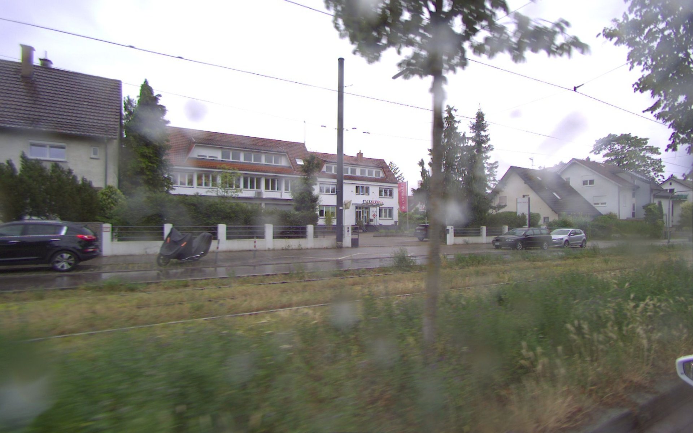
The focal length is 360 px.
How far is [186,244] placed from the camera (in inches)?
551

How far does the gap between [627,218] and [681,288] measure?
50.2 m

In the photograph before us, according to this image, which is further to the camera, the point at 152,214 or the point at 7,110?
the point at 7,110

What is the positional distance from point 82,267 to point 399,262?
11288 millimetres

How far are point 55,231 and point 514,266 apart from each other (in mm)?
15693

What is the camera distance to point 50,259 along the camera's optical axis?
38.3 feet

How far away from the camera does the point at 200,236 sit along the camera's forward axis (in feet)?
49.6

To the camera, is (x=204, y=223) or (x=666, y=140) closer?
(x=666, y=140)

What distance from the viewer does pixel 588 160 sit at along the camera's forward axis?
55.4m

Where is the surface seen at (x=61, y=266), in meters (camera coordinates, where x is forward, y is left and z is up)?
(11.84, 9.58, -1.52)

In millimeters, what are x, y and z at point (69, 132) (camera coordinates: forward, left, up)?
(18923, 14897, 4411)

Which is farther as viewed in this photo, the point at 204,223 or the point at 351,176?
the point at 351,176

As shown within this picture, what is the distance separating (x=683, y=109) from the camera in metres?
6.39

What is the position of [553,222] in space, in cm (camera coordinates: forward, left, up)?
(3962, -2282, -33)

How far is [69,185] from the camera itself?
1527 centimetres

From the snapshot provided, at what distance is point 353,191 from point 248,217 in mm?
33011

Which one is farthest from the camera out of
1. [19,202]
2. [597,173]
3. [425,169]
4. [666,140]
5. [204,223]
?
[597,173]

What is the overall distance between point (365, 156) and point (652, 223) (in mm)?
39004

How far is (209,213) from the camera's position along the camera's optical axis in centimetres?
1891

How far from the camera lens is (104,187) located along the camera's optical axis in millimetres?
18605

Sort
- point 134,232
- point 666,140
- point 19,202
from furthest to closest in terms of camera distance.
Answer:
point 134,232 > point 19,202 > point 666,140

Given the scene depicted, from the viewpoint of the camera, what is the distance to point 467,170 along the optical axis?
95.0 ft

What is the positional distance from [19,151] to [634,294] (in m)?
25.2
